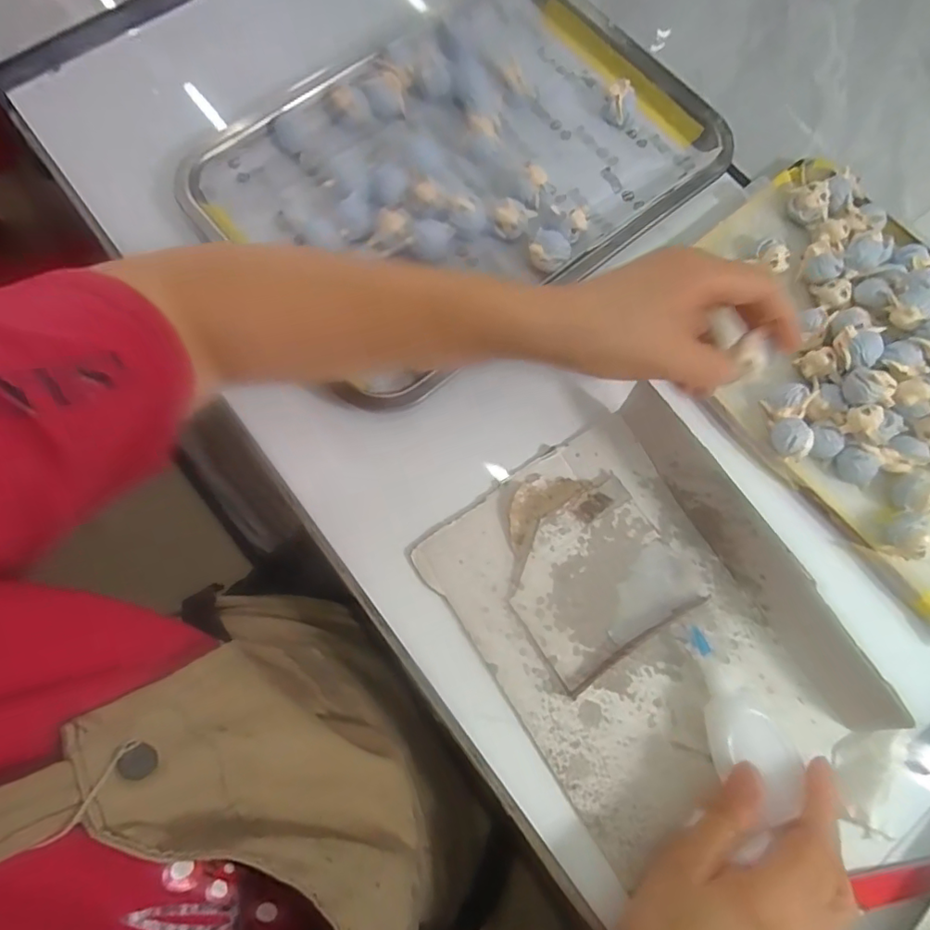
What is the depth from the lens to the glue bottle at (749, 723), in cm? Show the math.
Edge pixels: (688, 642), (803, 784)
True size across the view ≈ 10.1 cm
Size in pixels = √((803 - 688)² + (784 - 642)²) = 183 px
Focal length ≈ 560 px
Depth = focal length × true size / size in pixels = 560 × 10.1 / 183 = 30.9 cm
